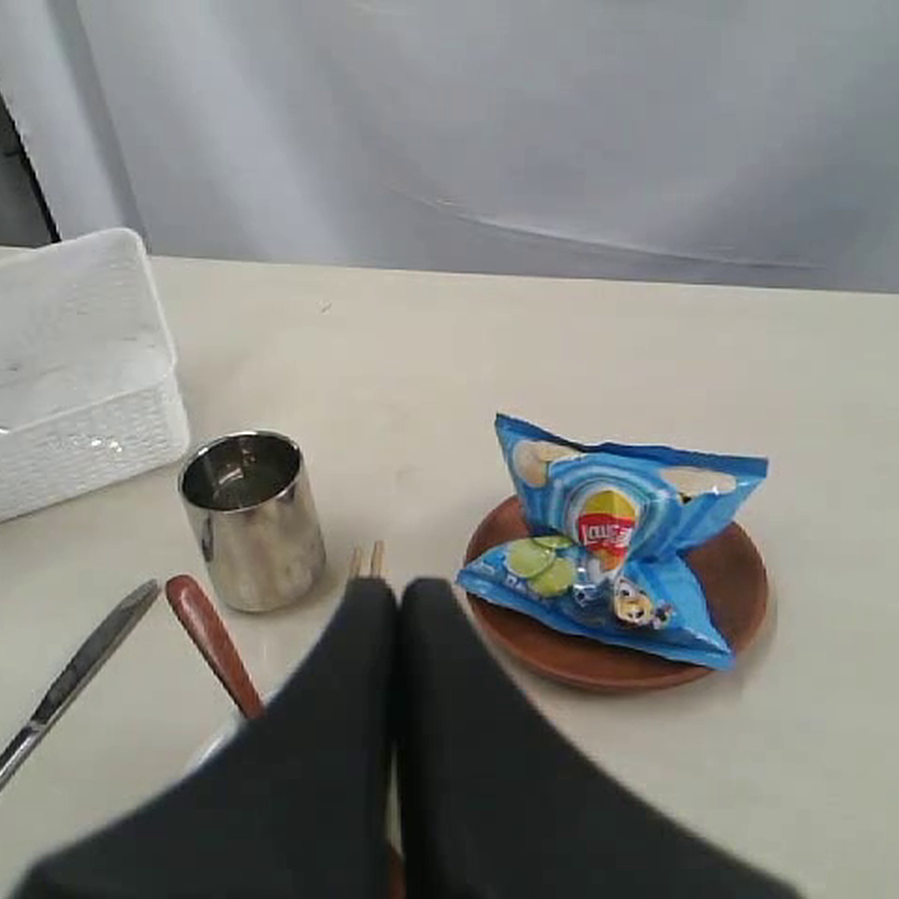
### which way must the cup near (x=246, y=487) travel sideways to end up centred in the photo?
right

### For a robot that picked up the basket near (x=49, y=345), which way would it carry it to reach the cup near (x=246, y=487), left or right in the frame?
right

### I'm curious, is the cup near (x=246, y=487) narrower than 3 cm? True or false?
false

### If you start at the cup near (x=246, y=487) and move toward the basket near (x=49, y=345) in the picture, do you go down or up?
up

